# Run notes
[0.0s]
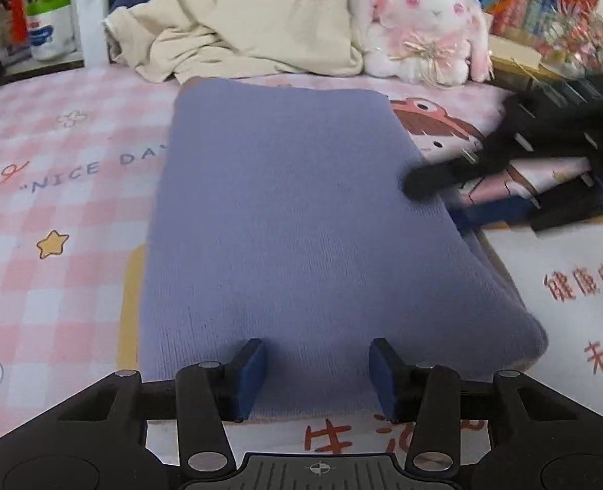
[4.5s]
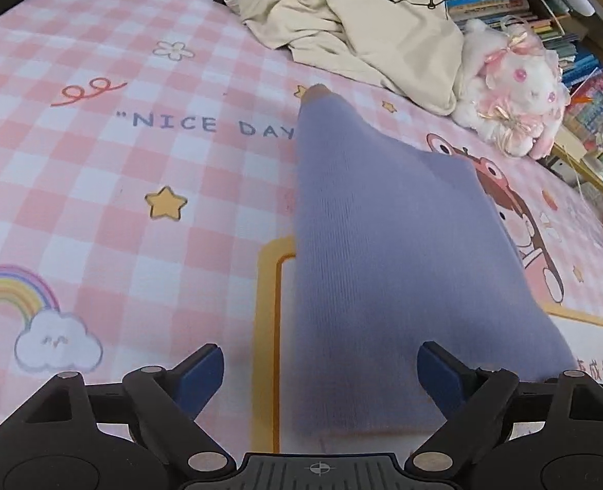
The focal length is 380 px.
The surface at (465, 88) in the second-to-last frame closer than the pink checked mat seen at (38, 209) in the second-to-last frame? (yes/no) no
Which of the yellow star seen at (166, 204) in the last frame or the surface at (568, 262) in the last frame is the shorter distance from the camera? yellow star seen at (166, 204) in the last frame
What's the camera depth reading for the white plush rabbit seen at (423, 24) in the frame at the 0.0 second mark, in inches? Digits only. 15.6
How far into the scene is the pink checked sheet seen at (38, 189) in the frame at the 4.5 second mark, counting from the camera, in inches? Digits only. 7.2
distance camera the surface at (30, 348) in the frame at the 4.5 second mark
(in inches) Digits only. 5.5
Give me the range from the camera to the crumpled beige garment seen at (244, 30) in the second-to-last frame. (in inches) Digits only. 15.9
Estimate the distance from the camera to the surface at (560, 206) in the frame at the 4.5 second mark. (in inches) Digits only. 19.6
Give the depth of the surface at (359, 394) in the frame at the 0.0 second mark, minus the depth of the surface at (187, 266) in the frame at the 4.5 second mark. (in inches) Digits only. -2.5
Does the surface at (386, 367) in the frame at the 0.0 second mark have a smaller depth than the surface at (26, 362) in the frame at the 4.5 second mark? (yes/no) yes
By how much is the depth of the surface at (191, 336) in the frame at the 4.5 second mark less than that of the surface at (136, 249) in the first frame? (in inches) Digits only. 1.8
